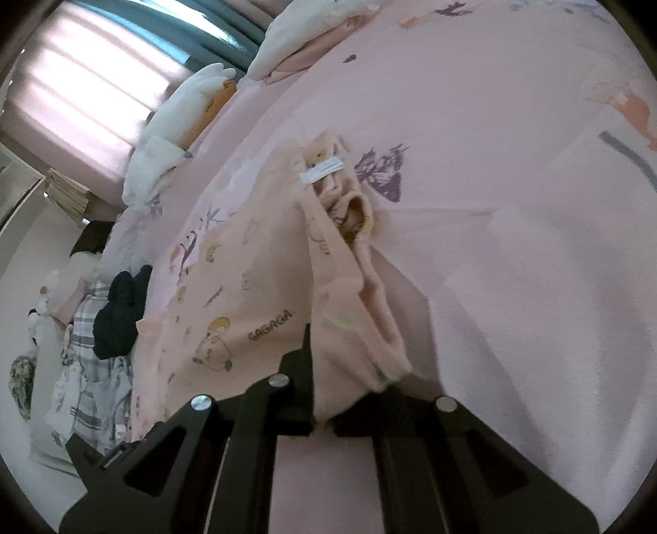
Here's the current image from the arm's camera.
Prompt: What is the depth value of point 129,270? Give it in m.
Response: 0.699 metres, roughly.

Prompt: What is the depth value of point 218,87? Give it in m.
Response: 0.522 metres, roughly.

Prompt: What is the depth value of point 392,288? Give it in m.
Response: 0.103 metres, roughly.

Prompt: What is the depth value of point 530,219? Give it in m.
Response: 0.071 metres, roughly.

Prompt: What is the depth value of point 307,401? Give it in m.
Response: 0.074 metres, roughly.

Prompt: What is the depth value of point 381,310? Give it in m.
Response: 0.093 metres, roughly.

